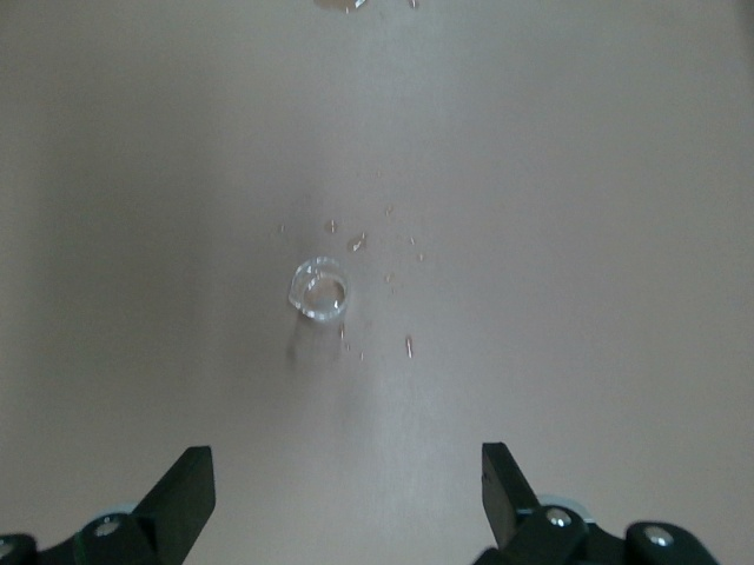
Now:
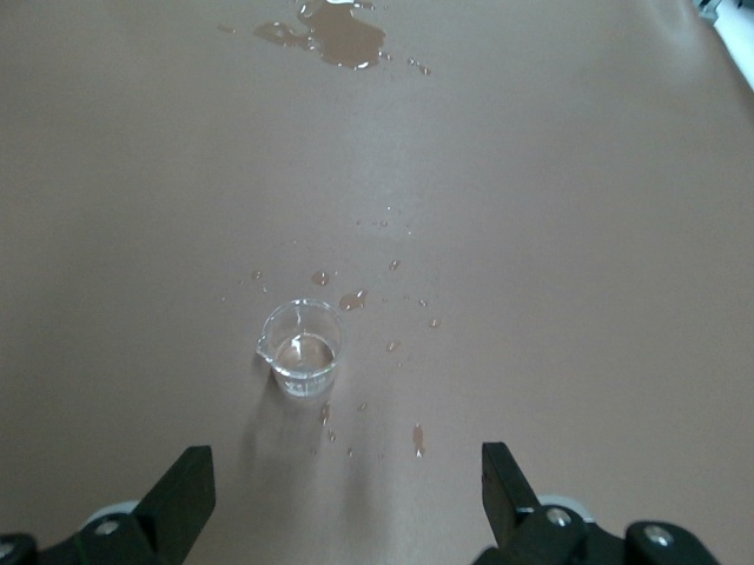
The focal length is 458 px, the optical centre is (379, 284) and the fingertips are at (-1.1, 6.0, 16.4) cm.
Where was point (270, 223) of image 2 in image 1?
[286, 181]
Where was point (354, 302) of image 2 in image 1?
[358, 244]
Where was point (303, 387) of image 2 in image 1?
[324, 314]
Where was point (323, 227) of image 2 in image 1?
[329, 181]
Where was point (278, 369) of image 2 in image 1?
[305, 311]
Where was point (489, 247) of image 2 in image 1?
[469, 188]
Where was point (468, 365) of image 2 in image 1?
[447, 289]
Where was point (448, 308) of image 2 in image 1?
[432, 245]
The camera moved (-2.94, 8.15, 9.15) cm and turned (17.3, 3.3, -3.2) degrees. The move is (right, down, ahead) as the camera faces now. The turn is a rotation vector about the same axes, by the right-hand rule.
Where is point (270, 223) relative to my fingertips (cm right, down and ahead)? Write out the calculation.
Match in image 1: (286, 181)
Lens distortion: small
Without the rotation = (286, 181) rotated by (-17.3, -3.3, 3.2) degrees = (263, 315)
Disparity in y = 315 - 223 = 92 px
Pixels from centre = 315 - 284 = 31 px
Depth = (focal length * move down - pixels from centre * move ahead) / disparity = (458 * 8.15 - 31 * 9.15) / 92 = (3732.7 - 283.65) / 92 = 3449.05 / 92 = 37.5 cm
Right of the camera = (x - centre x) * depth / focal length = (270 - 379) * 37.5 / 458 = -8.9 cm
Down from the camera = (y - centre y) * depth / focal length = (223 - 284) * 37.5 / 458 = -5.0 cm
From the fingertips = (right, down, depth) - fingertips = (-8.9, -5.0, 37.5) - (-1.1, 6.0, 16.4) = (-7.8, -11.0, 21.1) cm
Would closing now pinch that exact spot? no
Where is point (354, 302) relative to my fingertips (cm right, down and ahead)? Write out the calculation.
Match in image 1: (358, 244)
Lens distortion: small
Without the rotation = (358, 244) rotated by (-17.3, -3.3, 3.2) degrees = (329, 382)
Disparity in y = 382 - 302 = 80 px
Pixels from centre = 382 - 284 = 98 px
Depth = (focal length * move down - pixels from centre * move ahead) / disparity = (458 * 8.15 - 98 * 9.15) / 80 = (3732.7 - 896.7) / 80 = 2836 / 80 = 35.5 cm
Right of the camera = (x - centre x) * depth / focal length = (354 - 379) * 35.5 / 458 = -1.9 cm
Down from the camera = (y - centre y) * depth / focal length = (302 - 284) * 35.5 / 458 = 1.4 cm
From the fingertips = (right, down, depth) - fingertips = (-1.9, 1.4, 35.5) - (-1.1, 6.0, 16.4) = (-0.8, -4.6, 19.1) cm
Would closing now pinch that exact spot? no
